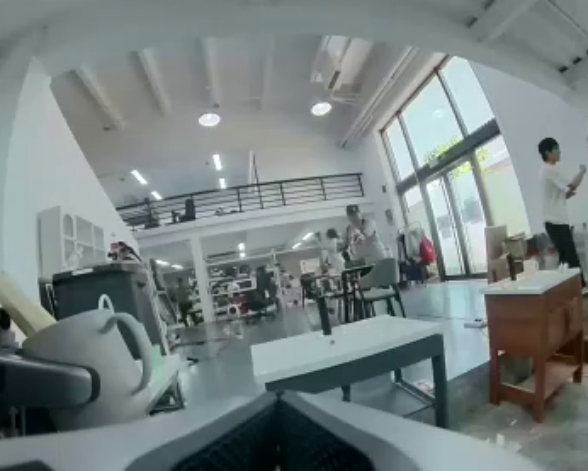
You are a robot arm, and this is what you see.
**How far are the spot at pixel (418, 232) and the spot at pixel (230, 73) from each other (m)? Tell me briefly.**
That's roughly 6.0 m.

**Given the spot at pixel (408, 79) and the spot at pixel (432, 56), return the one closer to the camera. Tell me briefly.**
Looks like the spot at pixel (432, 56).

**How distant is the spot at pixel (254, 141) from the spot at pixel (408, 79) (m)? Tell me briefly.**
4.4 m or so.

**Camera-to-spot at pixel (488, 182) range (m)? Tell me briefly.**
Somewhere near 4.3 m.

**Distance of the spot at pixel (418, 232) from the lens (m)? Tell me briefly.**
Somewhere near 5.8 m.

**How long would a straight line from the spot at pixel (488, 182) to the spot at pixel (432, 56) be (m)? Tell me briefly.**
It comes to 2.8 m.

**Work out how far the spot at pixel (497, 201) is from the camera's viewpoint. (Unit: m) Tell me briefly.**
Depth: 4.1 m.

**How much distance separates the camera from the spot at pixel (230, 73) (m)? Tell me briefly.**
Around 5.9 m.

